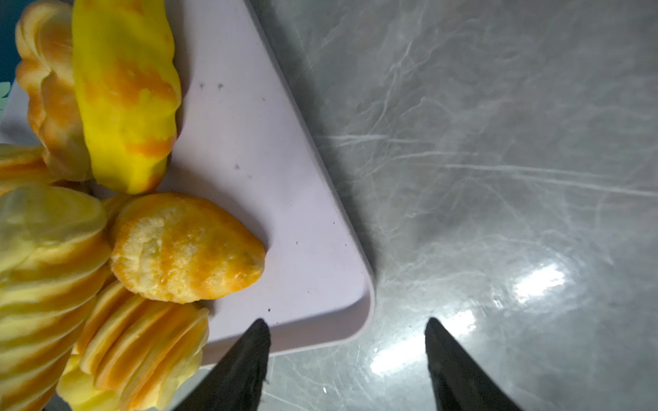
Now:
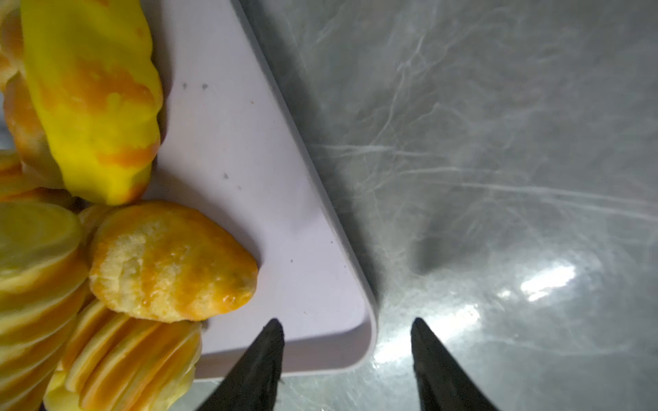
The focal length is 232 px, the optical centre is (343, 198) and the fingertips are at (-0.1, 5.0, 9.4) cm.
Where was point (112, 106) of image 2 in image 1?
[143, 100]
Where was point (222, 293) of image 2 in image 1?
[234, 270]
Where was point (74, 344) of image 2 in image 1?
[91, 326]
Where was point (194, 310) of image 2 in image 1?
[208, 287]
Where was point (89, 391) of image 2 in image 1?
[103, 371]
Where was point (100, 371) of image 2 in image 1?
[115, 350]
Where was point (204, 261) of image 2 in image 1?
[218, 242]
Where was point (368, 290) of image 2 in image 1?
[367, 265]
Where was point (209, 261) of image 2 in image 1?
[222, 241]
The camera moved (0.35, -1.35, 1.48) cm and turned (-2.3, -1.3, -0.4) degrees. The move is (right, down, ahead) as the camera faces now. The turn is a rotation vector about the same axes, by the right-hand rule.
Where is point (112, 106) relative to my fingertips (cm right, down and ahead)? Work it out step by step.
In image 1: (143, 100)
Lens distortion: small
Without the rotation = (143, 100) rotated by (2.3, 1.3, 0.4) degrees = (149, 89)
Parallax in x = 149 - 112 = 37 px
Pixels from centre = 149 - 343 = -194 px
Depth = (focal length * move right - pixels from centre * move ahead) / parallax = (232 * 0.35 - (-194) * 1.48) / 37 = (81.2 - (-287.12)) / 37 = 368.32 / 37 = 10.0 cm
Right of the camera ~ -10.1 cm
Down from the camera ~ -3.7 cm
From the fingertips = (right, down, depth) - fingertips = (-10.1, -3.7, 10.0) - (-0.1, 5.0, 9.4) = (-10.0, -8.7, 0.6) cm
Between the fingers? no
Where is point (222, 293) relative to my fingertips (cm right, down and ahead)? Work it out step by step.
In image 1: (234, 270)
Lens distortion: small
Without the rotation = (234, 270) rotated by (2.3, 1.3, 0.4) degrees = (241, 259)
Parallax in y = 259 - 293 = -34 px
Pixels from centre = 259 - 198 = 61 px
Depth = (focal length * move down - pixels from centre * move ahead) / parallax = (232 * (-1.35) - 61 * 1.48) / (-34) = (-313.2 - 90.28) / (-34) = -403.48 / (-34) = 11.9 cm
Right of the camera ~ -6.3 cm
Down from the camera ~ 4.6 cm
From the fingertips = (right, down, depth) - fingertips = (-6.3, 4.6, 11.9) - (-0.1, 5.0, 9.4) = (-6.2, -0.4, 2.5) cm
Between the fingers? no
